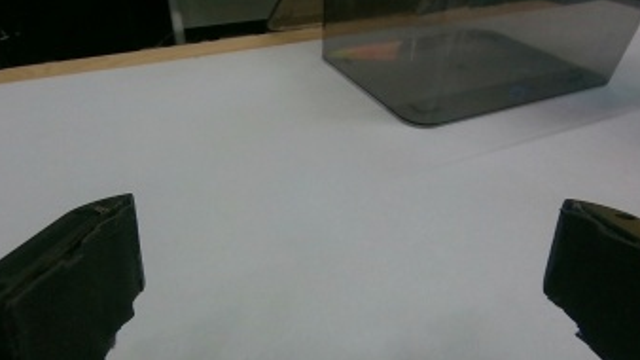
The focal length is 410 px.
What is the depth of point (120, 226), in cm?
8.1
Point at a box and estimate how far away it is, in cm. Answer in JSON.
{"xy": [474, 48], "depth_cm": 27.4}
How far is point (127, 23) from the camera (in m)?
1.503
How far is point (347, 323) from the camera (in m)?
0.177
